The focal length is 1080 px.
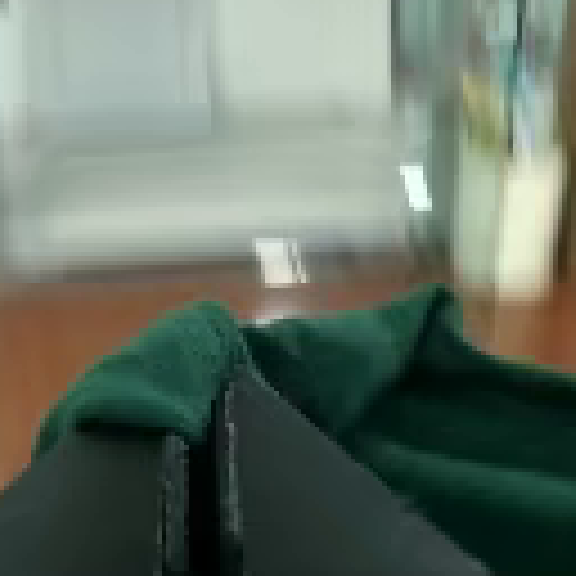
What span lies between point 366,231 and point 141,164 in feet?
1.119

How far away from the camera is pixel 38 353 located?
1.267 metres

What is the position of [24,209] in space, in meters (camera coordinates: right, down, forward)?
(-0.372, -0.111, 1.509)

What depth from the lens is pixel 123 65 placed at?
57.82 inches

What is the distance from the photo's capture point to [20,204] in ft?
4.942

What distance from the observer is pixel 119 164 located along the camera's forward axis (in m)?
1.517

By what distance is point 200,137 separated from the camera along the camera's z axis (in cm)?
152.7

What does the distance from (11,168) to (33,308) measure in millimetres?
240

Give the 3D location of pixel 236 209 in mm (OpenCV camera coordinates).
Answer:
(-74, -113, 1541)

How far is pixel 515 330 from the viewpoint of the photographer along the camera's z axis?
52.58 inches

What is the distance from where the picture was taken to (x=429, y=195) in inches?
62.69

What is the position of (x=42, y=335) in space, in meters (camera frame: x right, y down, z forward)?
(-0.298, 0.058, 1.304)

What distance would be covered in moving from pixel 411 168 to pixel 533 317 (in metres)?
0.329

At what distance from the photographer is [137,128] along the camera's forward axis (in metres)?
1.509

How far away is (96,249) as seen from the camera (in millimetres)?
1521
